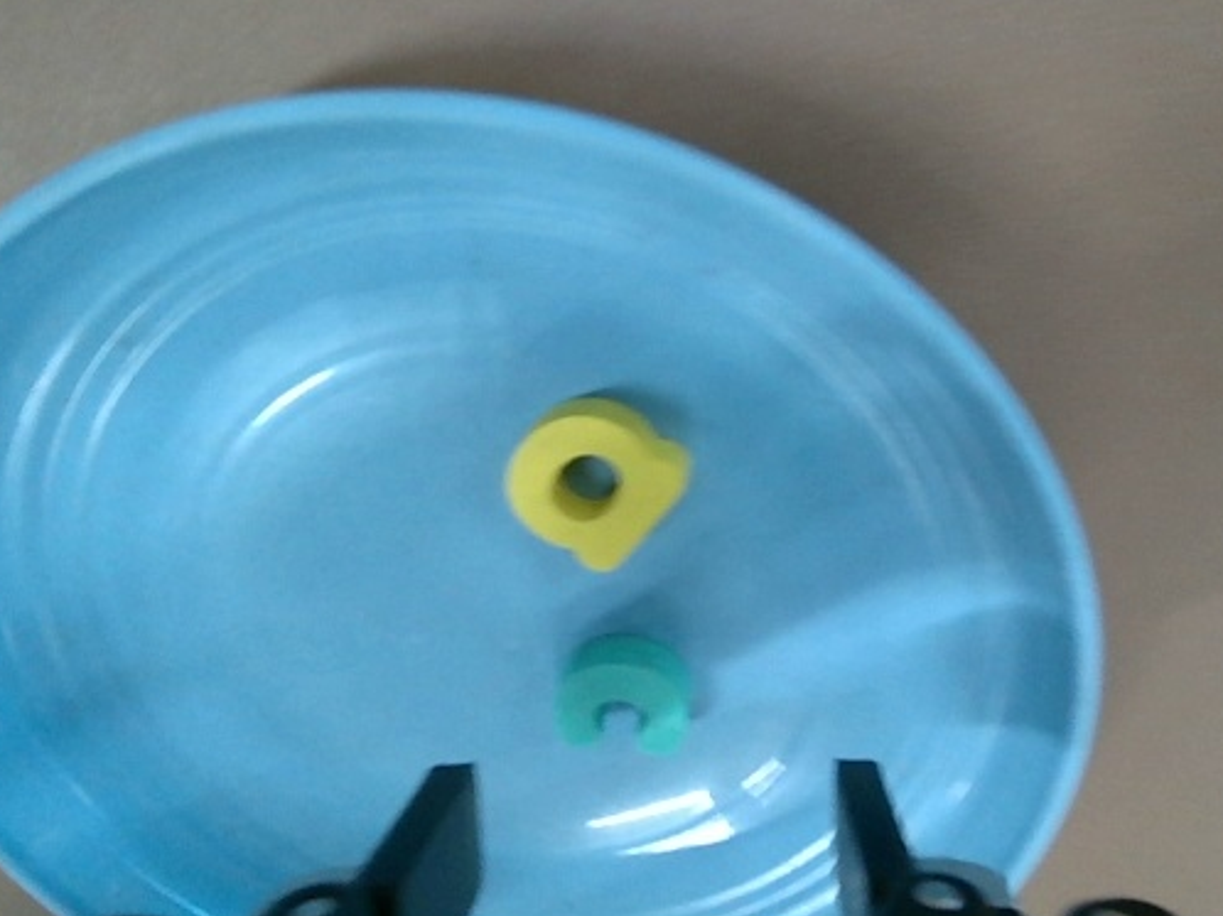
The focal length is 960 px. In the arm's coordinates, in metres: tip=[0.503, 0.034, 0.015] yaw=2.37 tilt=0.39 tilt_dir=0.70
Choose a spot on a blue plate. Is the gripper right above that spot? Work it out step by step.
Blue plate: pixel (121, 659)
Going straight down, the gripper lands at: (663, 755)
Error right in the picture ~ -0.097 m
Error up in the picture ~ 0.021 m
Picture right, in the arm's axes = (cos(yaw), sin(yaw)) = (cos(2.37), sin(2.37)) = (-0.717, 0.697)
Picture up, in the arm's axes = (-sin(yaw), cos(yaw)) = (-0.697, -0.717)
Move = error right * picture right + error up * picture up = -0.097 * (-0.717, 0.697) + 0.021 * (-0.697, -0.717) = (0.055, -0.083) m
Goal = tip + move = (0.503, 0.034) + (0.055, -0.083) = (0.558, -0.049) m
Length of the move = sqrt(0.055**2 + (-0.083)**2) = 0.100 m
Lined up (within 0.02 m)? 0.100 >= 0.02, so no
